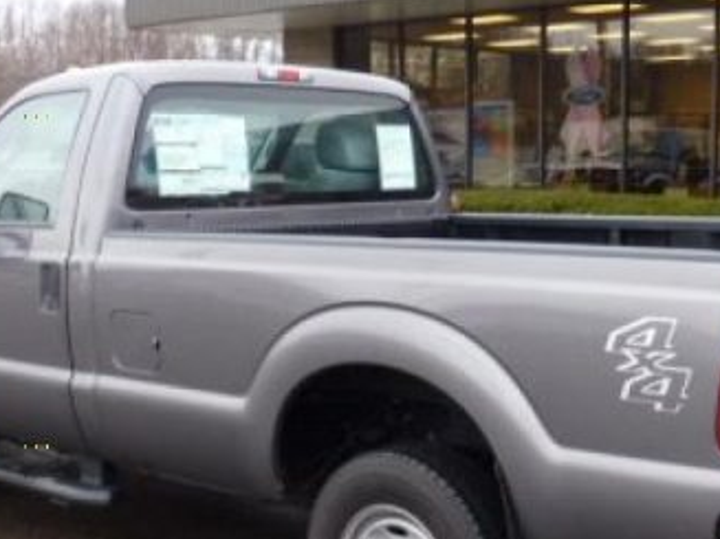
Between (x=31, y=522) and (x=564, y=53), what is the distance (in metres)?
15.2

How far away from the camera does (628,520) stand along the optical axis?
137 inches

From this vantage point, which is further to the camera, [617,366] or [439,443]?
[439,443]

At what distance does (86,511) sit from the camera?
668cm

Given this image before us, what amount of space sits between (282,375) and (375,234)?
1717 millimetres

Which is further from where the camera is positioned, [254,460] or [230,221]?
[230,221]

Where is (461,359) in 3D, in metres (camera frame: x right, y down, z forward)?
(0.28, 0.25, 3.85)

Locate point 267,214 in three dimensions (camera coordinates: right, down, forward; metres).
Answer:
(-0.37, -0.22, 5.66)

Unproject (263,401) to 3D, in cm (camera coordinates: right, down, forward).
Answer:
(-31, 42, 446)

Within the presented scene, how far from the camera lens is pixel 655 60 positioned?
19.1 m

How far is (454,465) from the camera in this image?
4.09 metres

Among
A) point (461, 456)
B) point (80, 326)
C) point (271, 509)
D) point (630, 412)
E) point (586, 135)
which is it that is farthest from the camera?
point (586, 135)

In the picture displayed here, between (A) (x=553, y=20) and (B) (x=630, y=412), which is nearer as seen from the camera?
(B) (x=630, y=412)

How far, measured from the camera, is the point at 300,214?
5786 mm

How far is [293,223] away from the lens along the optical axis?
5.75m

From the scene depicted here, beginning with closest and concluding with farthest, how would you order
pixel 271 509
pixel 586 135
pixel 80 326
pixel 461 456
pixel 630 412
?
pixel 630 412, pixel 461 456, pixel 80 326, pixel 271 509, pixel 586 135

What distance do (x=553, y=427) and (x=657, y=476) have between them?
34cm

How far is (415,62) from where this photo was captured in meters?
22.5

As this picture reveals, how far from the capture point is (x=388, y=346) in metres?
4.03

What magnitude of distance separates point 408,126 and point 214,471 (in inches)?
86.4

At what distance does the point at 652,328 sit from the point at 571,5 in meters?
17.1

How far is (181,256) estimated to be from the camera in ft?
15.8

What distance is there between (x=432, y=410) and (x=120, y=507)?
111 inches
